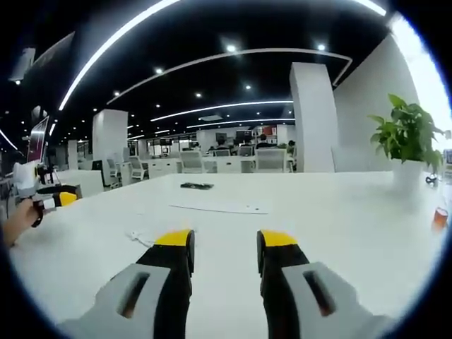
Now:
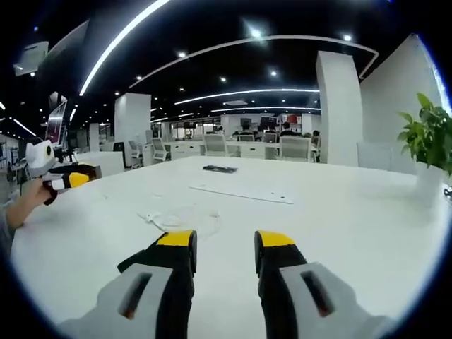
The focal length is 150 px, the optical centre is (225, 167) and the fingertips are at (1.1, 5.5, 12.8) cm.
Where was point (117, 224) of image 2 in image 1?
[104, 243]
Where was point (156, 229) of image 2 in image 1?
[141, 245]
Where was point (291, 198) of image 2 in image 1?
[266, 209]
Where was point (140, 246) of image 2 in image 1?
[128, 261]
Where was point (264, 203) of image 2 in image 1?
[241, 216]
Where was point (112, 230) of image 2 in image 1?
[100, 249]
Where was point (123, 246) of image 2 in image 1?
[110, 264]
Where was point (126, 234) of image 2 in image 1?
[113, 251]
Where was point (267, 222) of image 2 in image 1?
[244, 233]
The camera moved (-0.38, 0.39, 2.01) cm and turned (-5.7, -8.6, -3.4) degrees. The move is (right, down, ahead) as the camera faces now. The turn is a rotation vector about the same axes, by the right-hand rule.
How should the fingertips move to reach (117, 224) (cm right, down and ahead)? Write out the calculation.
Same point in image 1: (104, 243)
Lens distortion: too large to triangulate
Estimated depth ≈ 21.1 cm
Right of the camera ≈ -20.2 cm
Down from the camera ≈ 10.6 cm
Offset = (right, down, depth) - fingertips = (-20.2, 10.6, 21.1) - (1.1, 5.5, 12.8) = (-21.3, 5.1, 8.3) cm
Between the fingers? no
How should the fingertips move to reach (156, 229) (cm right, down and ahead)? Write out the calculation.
Same point in image 1: (141, 245)
Lens distortion: too large to triangulate
Estimated depth ≈ 21.7 cm
Right of the camera ≈ -11.6 cm
Down from the camera ≈ 10.4 cm
Offset = (right, down, depth) - fingertips = (-11.6, 10.4, 21.7) - (1.1, 5.5, 12.8) = (-12.7, 4.9, 8.9) cm
Between the fingers? no
